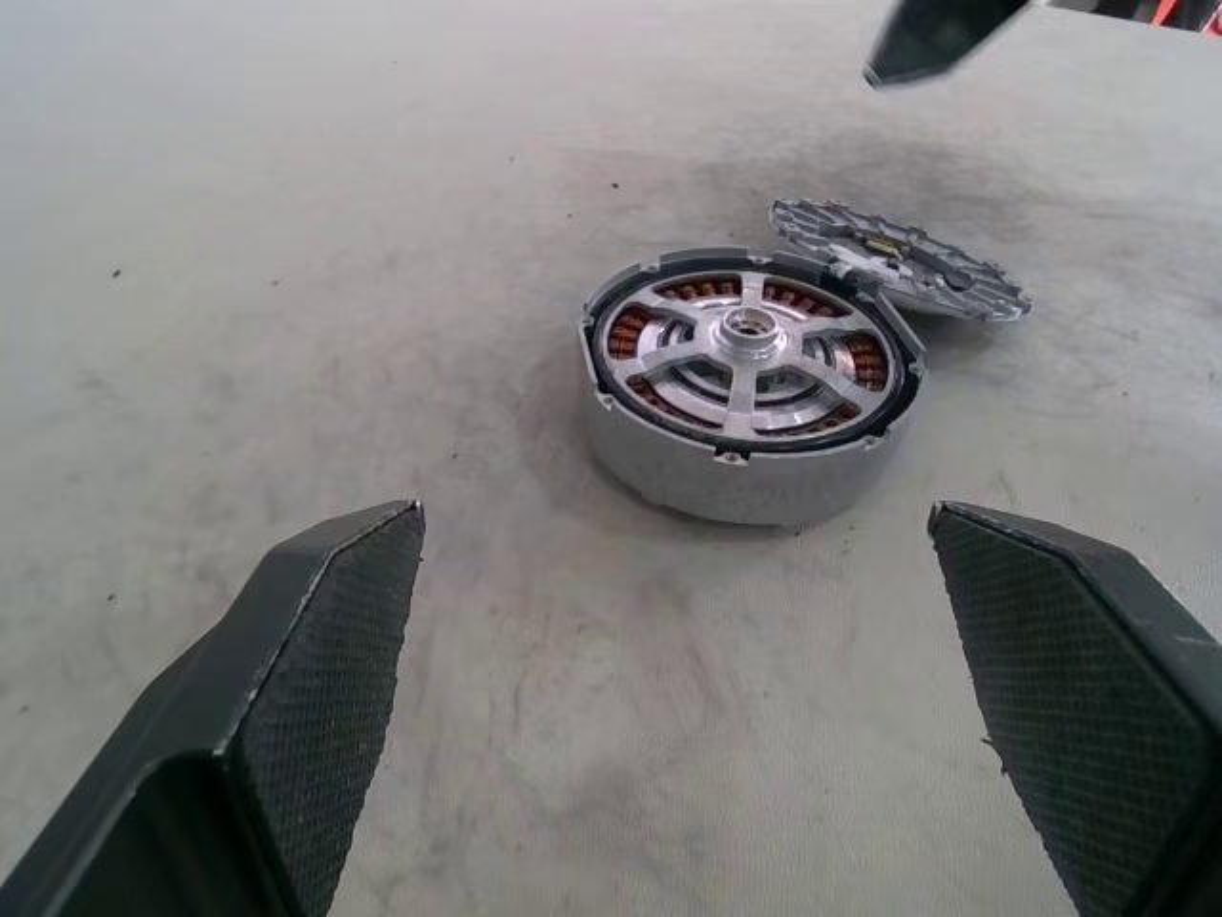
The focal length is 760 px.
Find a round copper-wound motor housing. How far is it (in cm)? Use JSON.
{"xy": [757, 381], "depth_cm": 19.5}
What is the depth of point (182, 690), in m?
0.060
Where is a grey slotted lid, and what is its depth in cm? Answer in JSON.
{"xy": [927, 276], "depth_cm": 24.7}
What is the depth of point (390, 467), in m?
0.195
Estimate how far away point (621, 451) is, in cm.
18.6
